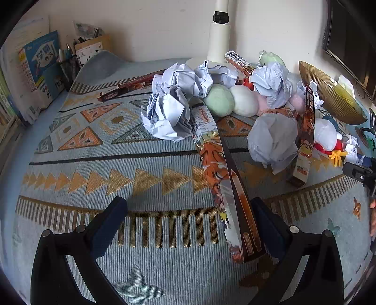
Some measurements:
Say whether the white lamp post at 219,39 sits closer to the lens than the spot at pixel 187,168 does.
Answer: No.
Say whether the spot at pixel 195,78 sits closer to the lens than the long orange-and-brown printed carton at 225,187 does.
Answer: No.
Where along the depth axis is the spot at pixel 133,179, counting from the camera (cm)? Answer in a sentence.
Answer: The depth of the spot at pixel 133,179 is 13 cm.
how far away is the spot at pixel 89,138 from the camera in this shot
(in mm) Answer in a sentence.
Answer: The camera is separated from the spot at pixel 89,138 by 169 mm.
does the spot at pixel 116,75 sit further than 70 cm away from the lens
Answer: No.
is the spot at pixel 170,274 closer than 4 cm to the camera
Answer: No.
